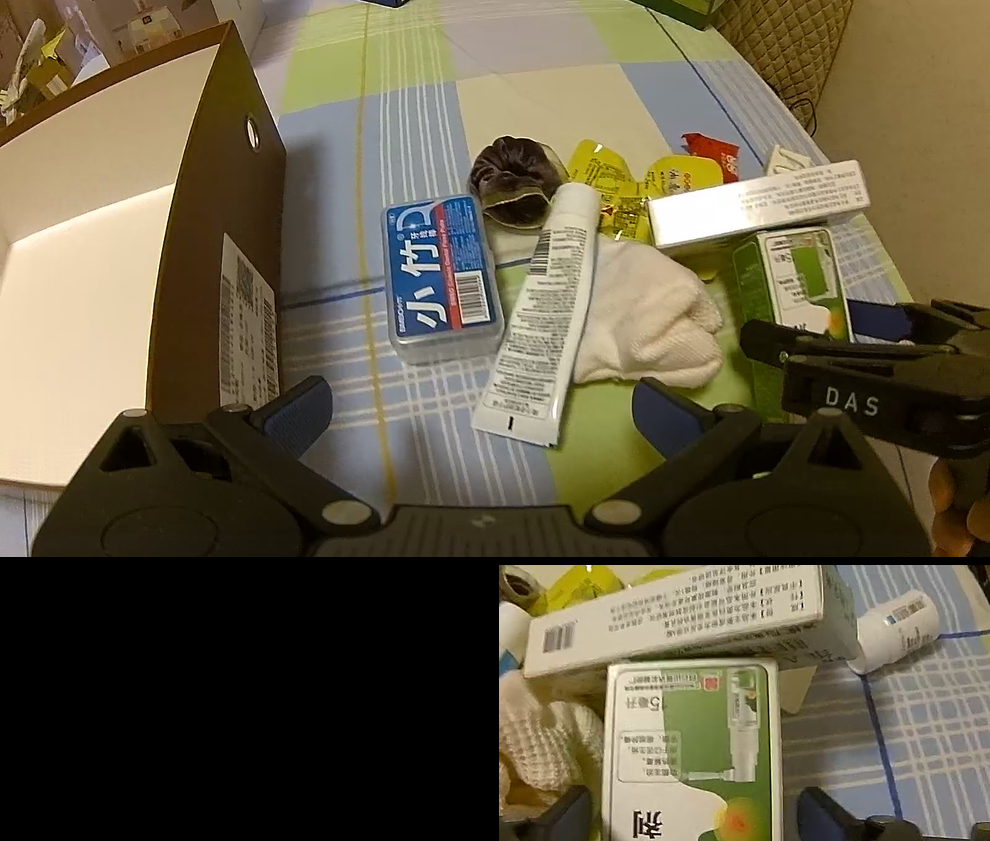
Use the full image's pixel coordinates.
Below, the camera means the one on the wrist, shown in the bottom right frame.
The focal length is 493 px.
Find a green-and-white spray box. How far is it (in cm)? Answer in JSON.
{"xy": [695, 769], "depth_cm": 14.8}
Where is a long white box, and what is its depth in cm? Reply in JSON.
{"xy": [688, 611], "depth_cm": 15.5}
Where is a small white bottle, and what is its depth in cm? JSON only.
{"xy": [895, 628], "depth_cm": 21.0}
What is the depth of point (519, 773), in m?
0.17
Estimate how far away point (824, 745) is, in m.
0.21
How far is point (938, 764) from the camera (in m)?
0.19
